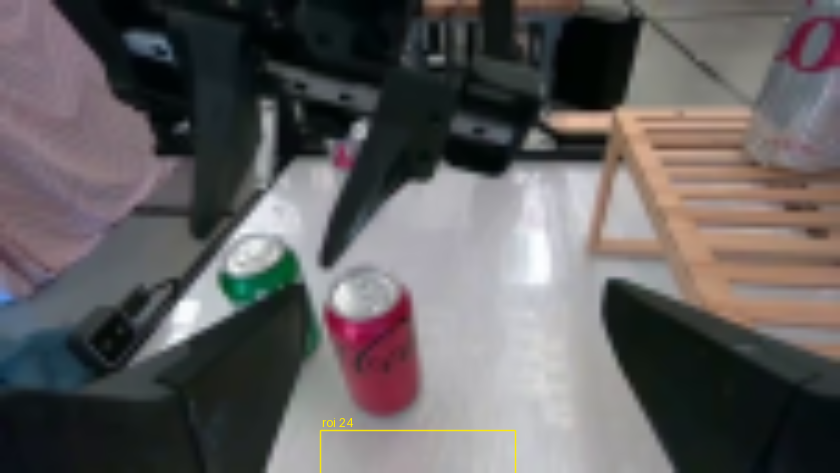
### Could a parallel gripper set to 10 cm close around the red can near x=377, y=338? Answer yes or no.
yes

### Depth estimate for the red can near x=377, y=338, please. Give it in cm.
29.4

